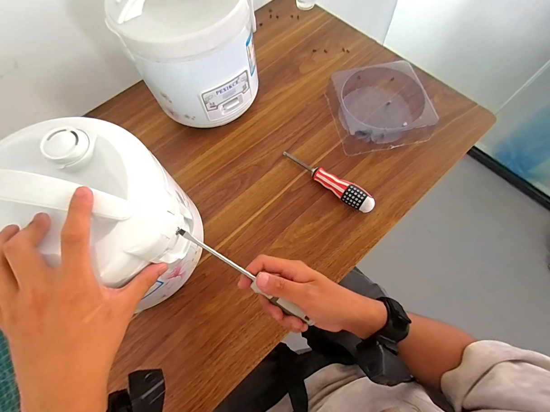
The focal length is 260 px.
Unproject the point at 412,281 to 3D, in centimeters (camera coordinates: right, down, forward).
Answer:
(75.0, 41.1, 142.5)

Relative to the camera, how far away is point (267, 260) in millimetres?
306

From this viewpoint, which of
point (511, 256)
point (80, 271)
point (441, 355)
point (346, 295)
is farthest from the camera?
point (511, 256)

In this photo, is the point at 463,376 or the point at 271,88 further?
the point at 271,88

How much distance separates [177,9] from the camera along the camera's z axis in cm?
37.4

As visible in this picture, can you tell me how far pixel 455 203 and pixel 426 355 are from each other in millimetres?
1171

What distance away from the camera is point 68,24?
0.45 m

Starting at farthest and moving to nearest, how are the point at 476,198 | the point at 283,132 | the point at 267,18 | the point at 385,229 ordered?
the point at 476,198 > the point at 267,18 > the point at 283,132 > the point at 385,229

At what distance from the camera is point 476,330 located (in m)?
1.27

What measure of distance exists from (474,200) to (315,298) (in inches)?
53.47

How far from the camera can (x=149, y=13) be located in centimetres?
36.6

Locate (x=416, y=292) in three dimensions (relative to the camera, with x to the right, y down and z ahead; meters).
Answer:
(0.771, 0.471, 1.419)

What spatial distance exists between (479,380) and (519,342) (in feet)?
4.16

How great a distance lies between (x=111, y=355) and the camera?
0.706ft

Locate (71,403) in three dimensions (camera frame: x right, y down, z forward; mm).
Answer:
(-146, 142, 187)

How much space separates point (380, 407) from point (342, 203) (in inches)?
11.16

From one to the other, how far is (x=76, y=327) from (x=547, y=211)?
1.67m

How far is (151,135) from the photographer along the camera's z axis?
0.52 meters

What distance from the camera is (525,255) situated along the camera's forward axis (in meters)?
1.11

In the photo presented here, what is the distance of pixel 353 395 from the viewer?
1.212 ft

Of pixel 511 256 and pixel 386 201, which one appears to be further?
pixel 511 256

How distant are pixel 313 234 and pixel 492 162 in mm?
1292

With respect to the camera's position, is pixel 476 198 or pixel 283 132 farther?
pixel 476 198
